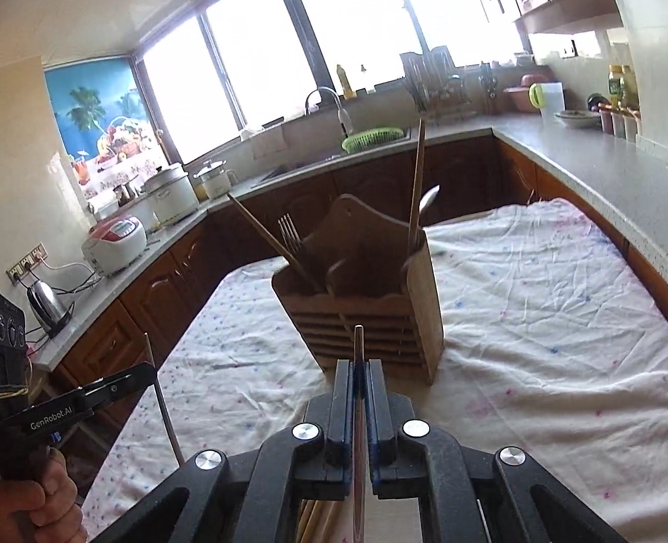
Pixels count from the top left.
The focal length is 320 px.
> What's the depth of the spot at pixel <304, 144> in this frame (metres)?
About 1.770 m.
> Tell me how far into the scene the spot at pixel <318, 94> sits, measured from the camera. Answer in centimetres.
Around 166.4 cm.
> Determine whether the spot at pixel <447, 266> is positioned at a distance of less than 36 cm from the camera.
no
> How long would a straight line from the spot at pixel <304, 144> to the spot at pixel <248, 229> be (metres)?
It comes to 0.631 m.
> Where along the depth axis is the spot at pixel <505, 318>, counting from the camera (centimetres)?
The depth is 32.7 cm.
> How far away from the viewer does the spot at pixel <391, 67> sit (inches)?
Depth: 62.3 in.
